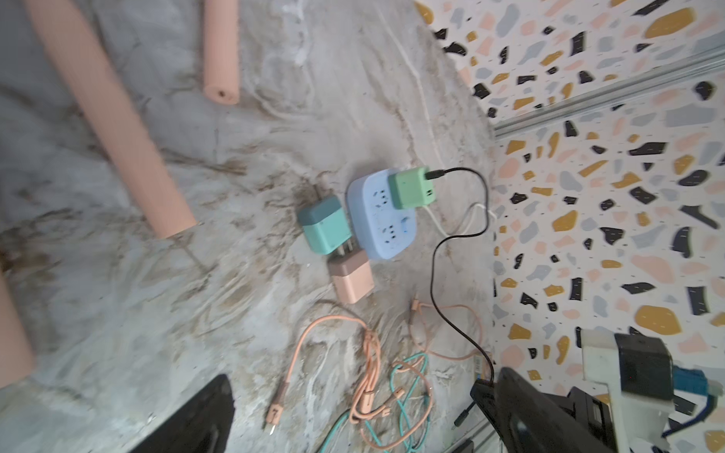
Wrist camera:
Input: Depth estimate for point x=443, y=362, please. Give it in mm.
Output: 449
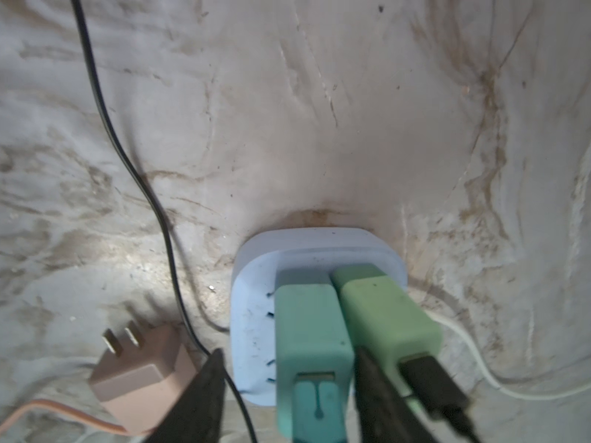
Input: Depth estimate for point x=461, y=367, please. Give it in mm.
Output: 216
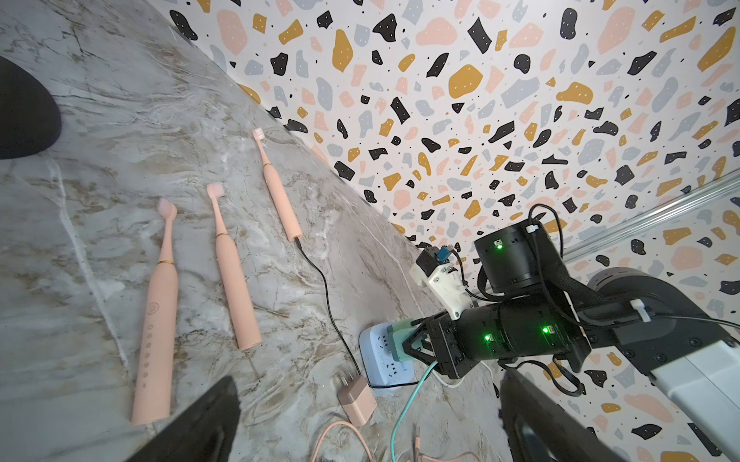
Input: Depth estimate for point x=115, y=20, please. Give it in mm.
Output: 380
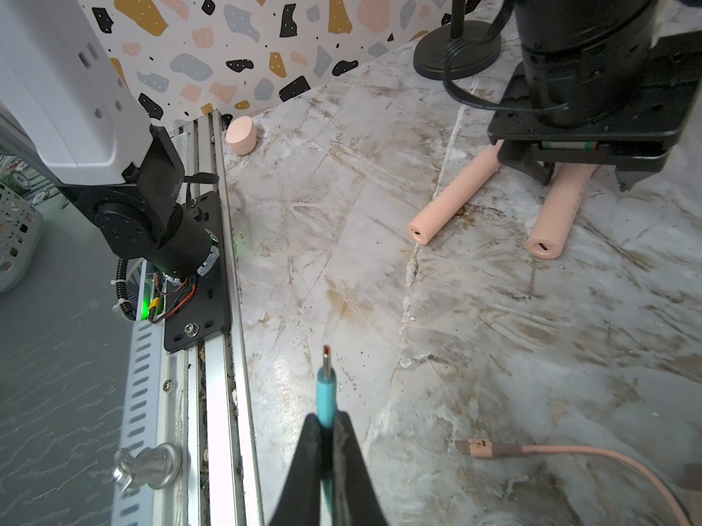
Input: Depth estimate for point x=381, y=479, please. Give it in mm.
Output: 207
